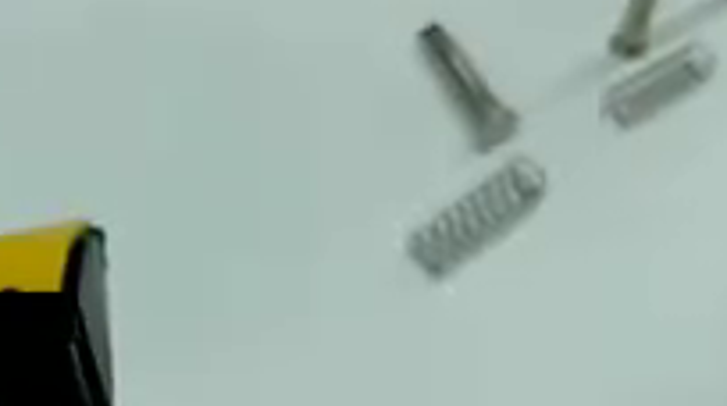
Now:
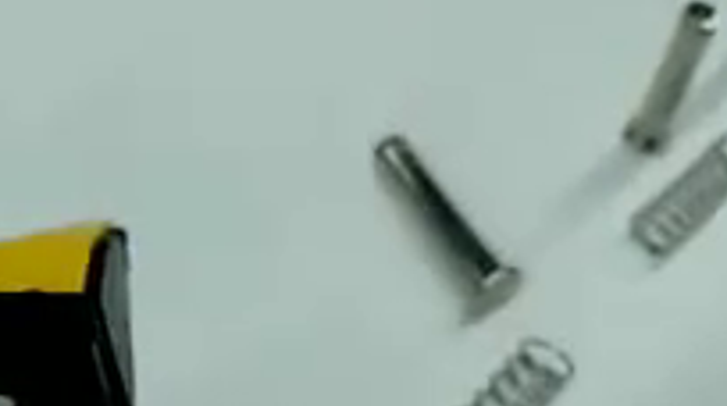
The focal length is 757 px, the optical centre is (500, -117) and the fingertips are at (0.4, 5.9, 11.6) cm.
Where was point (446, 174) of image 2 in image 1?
[470, 52]
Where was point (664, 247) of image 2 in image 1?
[631, 118]
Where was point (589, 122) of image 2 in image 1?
[587, 34]
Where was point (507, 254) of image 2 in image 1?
[509, 104]
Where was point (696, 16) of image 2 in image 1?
out of view
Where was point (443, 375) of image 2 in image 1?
[449, 180]
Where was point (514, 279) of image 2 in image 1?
[512, 123]
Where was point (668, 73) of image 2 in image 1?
out of view
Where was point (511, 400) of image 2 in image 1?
[498, 198]
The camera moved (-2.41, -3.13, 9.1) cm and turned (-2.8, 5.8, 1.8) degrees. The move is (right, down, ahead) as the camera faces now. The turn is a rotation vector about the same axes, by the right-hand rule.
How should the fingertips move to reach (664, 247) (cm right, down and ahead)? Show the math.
Match in image 1: (631, 118)
Lens distortion: too large to triangulate
Depth ≈ 20.4 cm
Right of the camera ≈ 4.9 cm
Down from the camera ≈ 10.9 cm
From the fingertips = (right, down, depth) − fingertips = (4.9, 10.9, 20.4) − (0.4, 5.9, 11.6) = (4.5, 5.0, 8.8) cm
Would the fingertips close on that exact spot? no
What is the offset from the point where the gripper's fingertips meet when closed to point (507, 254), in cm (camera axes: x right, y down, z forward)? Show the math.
Match in image 1: (509, 104)
Lens distortion: too large to triangulate
Depth ≈ 19.7 cm
Right of the camera ≈ 0.2 cm
Down from the camera ≈ 10.6 cm
From the fingertips = (right, down, depth) − fingertips = (0.2, 10.6, 19.7) − (0.4, 5.9, 11.6) = (-0.2, 4.7, 8.1) cm
Would the fingertips close on that exact spot? no
